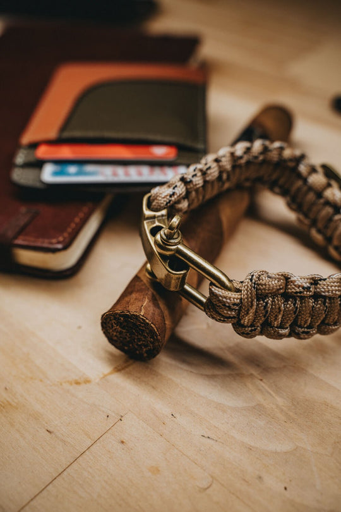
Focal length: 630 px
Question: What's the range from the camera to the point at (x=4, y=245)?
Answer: approx. 319 millimeters

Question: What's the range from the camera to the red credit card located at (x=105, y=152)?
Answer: approx. 346 millimeters

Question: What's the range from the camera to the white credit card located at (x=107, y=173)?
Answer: approx. 339 millimeters

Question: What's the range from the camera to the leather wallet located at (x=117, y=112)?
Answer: approx. 365 millimeters

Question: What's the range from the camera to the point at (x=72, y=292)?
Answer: approx. 328 millimeters

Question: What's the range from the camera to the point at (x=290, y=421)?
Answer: approx. 281 millimeters

